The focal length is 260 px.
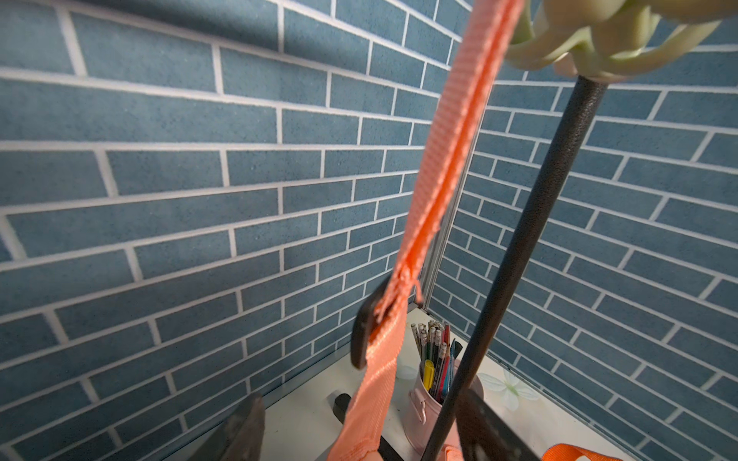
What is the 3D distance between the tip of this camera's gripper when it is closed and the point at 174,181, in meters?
0.250

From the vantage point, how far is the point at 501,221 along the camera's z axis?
0.555 m

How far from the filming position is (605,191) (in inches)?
16.71

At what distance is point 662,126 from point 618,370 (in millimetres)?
384

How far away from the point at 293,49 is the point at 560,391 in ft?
2.420

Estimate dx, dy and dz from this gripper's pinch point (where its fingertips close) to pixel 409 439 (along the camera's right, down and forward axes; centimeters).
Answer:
(7.4, 22.4, 29.8)

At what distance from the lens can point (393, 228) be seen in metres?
0.534

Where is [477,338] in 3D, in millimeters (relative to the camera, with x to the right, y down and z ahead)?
(104, 77, 230)

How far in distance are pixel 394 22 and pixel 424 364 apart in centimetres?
42.6

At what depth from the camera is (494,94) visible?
1.674 feet

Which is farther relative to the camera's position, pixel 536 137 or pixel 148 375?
pixel 536 137

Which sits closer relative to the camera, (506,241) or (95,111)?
(95,111)

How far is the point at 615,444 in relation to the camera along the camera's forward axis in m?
0.492

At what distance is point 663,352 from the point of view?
418 millimetres

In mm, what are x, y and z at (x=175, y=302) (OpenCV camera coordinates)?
(-201, 56, 279)

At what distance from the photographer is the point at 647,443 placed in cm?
45.9

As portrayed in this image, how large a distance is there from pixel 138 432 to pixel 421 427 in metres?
0.359

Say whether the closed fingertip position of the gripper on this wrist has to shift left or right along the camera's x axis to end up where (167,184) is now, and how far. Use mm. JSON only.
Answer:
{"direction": "left", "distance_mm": 178}

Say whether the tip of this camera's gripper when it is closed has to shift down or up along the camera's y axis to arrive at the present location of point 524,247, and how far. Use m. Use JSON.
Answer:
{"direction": "up", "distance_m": 0.049}

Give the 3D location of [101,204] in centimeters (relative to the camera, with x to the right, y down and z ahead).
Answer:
(-21.2, -3.3, 21.1)

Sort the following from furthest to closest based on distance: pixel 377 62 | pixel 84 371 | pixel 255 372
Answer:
1. pixel 255 372
2. pixel 377 62
3. pixel 84 371

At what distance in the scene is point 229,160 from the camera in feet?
0.875

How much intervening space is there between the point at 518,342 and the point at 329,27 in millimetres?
653

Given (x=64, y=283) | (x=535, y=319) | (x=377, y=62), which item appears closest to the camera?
(x=64, y=283)

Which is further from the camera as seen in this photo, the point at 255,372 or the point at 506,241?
the point at 506,241

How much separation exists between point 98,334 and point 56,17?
23.3 centimetres

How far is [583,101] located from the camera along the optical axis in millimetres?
151
